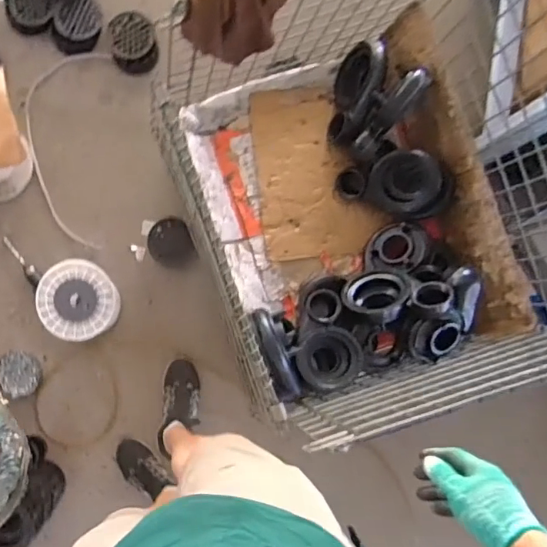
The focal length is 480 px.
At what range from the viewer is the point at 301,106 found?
1.290m

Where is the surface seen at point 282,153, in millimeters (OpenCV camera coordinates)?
(5, -287, 1268)

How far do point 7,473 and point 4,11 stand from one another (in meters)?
1.385

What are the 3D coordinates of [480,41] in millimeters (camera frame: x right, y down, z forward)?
(369, -427, 1083)

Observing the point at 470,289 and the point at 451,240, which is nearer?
the point at 470,289

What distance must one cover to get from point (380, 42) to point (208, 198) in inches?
20.11

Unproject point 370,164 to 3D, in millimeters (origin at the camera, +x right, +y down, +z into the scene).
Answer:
(204, -243, 1235)

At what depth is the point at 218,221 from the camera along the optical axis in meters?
1.179

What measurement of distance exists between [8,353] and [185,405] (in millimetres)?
518

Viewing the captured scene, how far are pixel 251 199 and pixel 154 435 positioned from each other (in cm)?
68.5

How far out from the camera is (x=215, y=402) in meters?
1.323

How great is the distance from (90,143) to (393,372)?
0.991 metres

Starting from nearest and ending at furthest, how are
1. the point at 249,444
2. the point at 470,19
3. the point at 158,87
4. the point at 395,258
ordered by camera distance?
the point at 249,444 < the point at 158,87 < the point at 470,19 < the point at 395,258

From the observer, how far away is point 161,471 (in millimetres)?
1204

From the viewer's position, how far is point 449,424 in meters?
1.914

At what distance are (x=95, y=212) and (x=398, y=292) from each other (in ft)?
2.650

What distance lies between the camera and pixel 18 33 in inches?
51.45

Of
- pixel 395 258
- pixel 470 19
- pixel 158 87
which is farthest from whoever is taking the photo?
pixel 395 258

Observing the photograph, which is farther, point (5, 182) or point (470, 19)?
point (5, 182)

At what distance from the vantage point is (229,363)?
1341 millimetres

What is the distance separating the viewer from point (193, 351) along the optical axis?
4.422ft

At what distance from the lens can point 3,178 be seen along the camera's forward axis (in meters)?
1.248

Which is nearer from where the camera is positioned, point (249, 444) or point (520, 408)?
point (249, 444)
